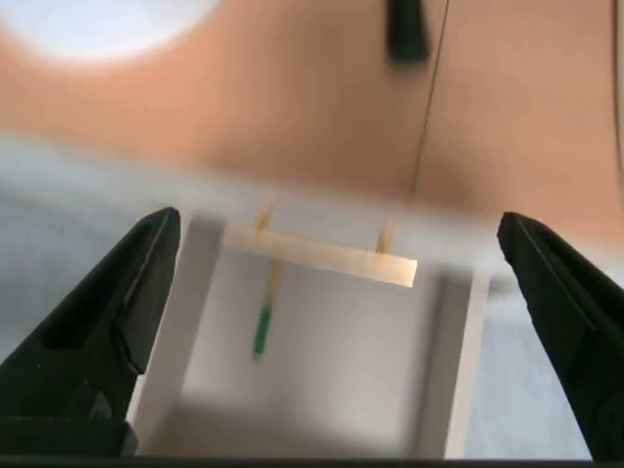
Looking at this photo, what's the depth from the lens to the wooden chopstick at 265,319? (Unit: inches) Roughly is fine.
22
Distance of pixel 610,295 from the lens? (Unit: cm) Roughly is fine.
9
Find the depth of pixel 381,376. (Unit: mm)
527
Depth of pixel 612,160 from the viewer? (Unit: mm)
174
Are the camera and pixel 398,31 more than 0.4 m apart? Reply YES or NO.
NO
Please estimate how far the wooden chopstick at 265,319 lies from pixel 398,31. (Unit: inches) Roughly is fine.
17
